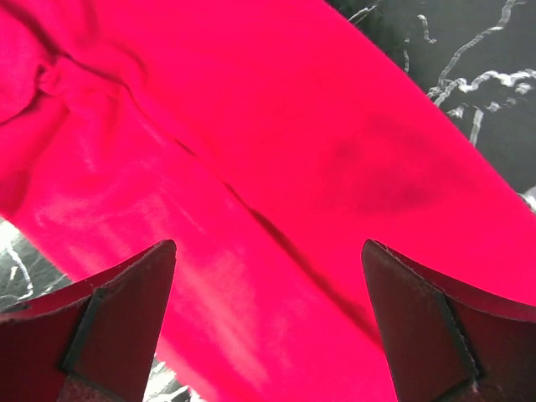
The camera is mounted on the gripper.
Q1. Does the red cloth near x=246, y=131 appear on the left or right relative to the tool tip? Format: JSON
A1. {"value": "left"}

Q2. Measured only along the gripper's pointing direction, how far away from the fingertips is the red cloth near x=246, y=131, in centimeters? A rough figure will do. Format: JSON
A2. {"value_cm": 5}

